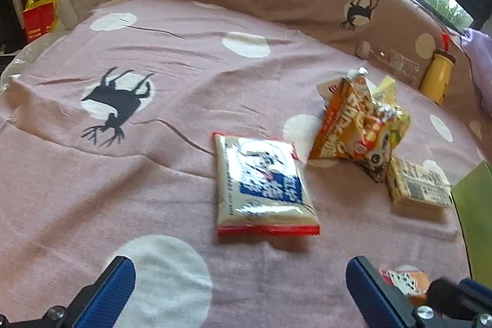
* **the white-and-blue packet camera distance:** 18.3 cm.
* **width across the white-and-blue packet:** 6.7 cm.
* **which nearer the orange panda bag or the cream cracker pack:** The orange panda bag.
